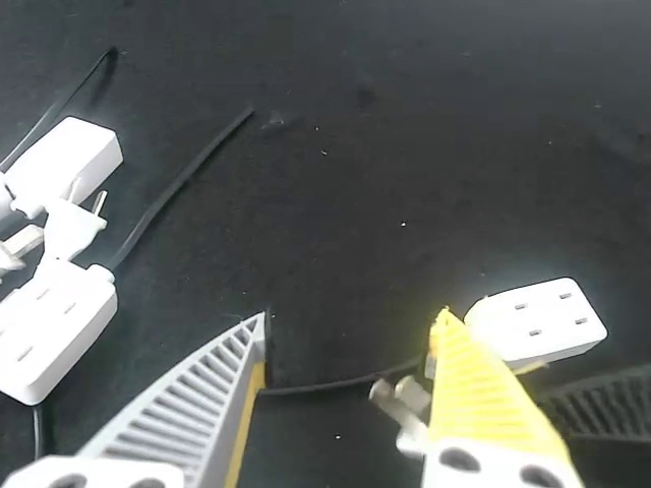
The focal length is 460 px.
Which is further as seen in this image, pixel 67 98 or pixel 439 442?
pixel 67 98

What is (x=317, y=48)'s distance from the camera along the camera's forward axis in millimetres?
318

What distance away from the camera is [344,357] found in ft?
0.626

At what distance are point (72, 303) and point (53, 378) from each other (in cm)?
2.7

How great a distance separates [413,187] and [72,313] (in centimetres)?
17.2

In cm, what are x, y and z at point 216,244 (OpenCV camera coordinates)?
(-4.6, 0.2, 21.8)

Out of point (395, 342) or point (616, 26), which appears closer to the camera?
point (395, 342)

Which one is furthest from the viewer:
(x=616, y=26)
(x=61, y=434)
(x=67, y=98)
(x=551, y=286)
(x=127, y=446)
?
(x=616, y=26)

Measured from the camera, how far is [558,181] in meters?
0.260

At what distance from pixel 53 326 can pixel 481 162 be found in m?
0.226

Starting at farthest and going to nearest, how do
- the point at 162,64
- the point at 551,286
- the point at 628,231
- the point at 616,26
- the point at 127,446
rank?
the point at 616,26 → the point at 162,64 → the point at 628,231 → the point at 551,286 → the point at 127,446

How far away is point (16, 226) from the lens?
20.6 centimetres

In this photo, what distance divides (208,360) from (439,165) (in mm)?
199

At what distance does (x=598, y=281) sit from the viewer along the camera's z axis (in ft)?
0.728

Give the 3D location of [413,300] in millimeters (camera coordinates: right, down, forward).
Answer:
(45, 28, 209)

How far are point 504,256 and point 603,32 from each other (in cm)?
25.2

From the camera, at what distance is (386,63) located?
31.4cm

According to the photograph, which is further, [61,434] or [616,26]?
[616,26]

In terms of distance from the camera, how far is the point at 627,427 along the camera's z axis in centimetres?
10.3

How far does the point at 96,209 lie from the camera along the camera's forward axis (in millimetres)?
215

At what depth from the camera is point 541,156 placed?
0.889 feet

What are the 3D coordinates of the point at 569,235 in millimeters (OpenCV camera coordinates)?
(130, -2, 237)

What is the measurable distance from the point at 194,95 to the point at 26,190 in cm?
11.3
